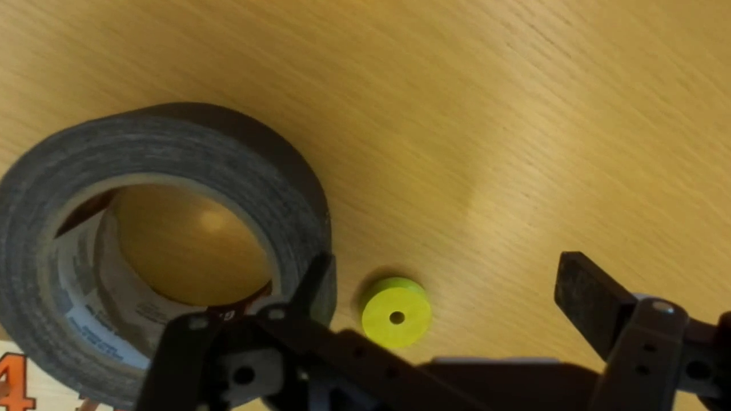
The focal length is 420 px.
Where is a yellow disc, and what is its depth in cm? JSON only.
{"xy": [397, 309], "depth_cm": 20.6}
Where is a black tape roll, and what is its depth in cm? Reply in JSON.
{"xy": [194, 146], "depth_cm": 13.4}
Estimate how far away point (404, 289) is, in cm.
20.3
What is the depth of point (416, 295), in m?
0.204
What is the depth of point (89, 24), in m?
0.163
